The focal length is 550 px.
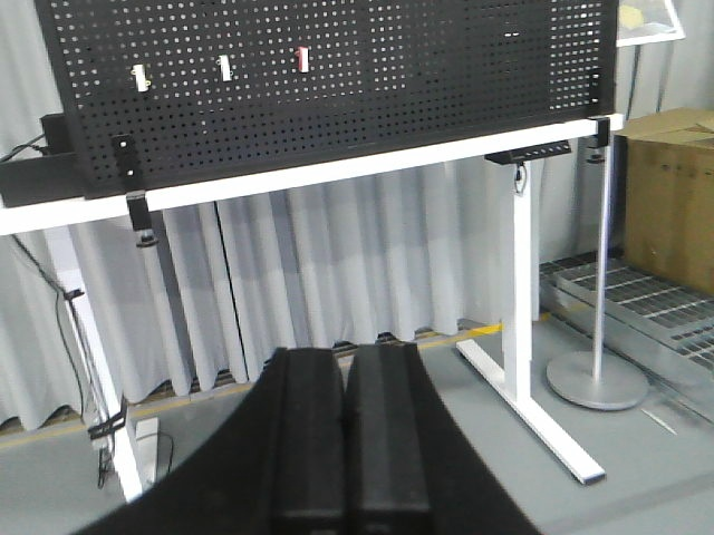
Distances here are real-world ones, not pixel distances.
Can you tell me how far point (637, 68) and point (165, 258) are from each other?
1.773 metres

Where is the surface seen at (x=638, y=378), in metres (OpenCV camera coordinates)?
(0.859, 0.394, 1.624)

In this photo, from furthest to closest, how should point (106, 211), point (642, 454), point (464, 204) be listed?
1. point (464, 204)
2. point (642, 454)
3. point (106, 211)

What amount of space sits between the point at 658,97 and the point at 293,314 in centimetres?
158.9

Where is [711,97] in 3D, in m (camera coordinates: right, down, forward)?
(1.403, -0.562, 2.122)

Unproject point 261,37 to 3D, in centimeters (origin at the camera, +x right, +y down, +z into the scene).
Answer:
(-13.3, -33.2, 88.7)

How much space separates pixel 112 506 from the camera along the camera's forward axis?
4.514ft

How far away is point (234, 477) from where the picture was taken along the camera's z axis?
7.3cm

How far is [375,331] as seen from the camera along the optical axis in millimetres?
1933

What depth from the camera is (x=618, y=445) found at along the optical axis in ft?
4.674

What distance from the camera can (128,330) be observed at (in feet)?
5.575

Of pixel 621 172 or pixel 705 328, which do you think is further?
pixel 621 172

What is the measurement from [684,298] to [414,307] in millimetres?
829

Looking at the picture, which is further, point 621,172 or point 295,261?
point 621,172

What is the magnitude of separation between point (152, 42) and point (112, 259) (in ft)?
3.080

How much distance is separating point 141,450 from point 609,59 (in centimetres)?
151.6

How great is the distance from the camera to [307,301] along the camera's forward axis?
1801 millimetres

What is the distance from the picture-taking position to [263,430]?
0.087 meters

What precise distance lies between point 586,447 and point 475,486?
1562 mm

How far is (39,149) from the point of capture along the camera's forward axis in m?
0.997

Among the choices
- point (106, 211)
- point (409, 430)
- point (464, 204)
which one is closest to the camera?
point (409, 430)

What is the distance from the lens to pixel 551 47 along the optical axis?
3.387 feet

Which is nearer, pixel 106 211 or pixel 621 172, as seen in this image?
pixel 106 211
